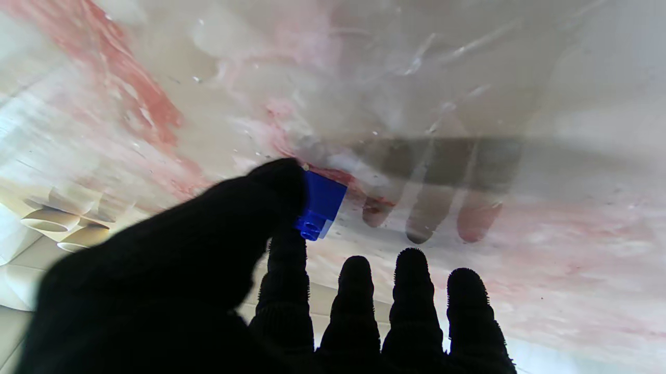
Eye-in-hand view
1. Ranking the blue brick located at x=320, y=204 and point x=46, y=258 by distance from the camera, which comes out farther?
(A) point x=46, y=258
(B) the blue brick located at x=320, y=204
A
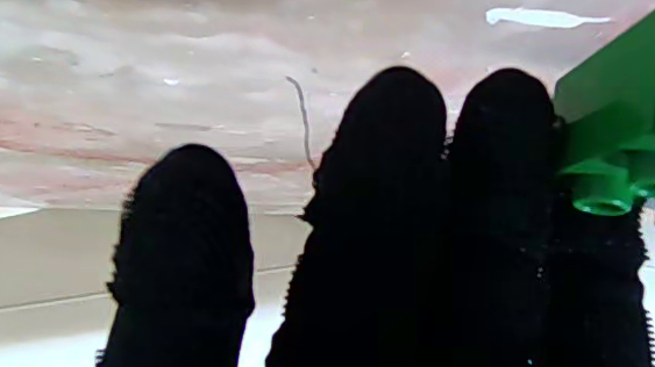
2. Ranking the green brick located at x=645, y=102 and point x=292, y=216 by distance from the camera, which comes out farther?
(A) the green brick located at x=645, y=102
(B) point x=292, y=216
B
